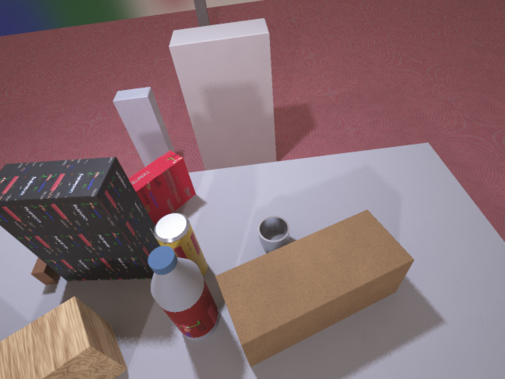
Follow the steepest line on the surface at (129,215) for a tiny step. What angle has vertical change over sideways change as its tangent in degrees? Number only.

90

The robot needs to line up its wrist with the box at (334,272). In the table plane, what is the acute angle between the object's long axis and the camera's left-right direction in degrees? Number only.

23

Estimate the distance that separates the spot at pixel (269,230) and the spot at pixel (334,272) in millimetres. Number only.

187

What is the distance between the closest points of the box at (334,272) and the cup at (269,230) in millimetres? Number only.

44

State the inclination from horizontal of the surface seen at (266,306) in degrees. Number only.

0

